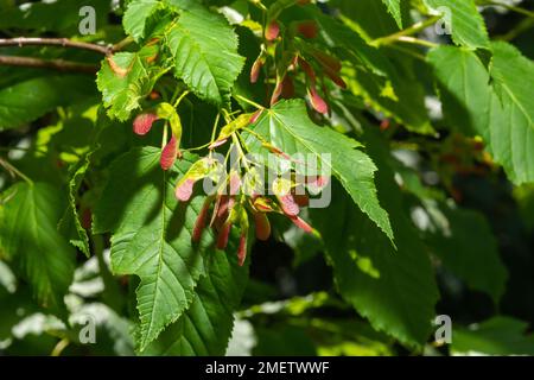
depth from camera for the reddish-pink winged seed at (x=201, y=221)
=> 0.461 metres
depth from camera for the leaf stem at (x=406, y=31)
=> 0.594 metres
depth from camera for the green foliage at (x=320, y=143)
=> 0.460 metres
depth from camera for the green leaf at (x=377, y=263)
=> 0.581 metres
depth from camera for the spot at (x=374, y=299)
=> 0.581 metres
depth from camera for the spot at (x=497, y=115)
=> 0.574 metres
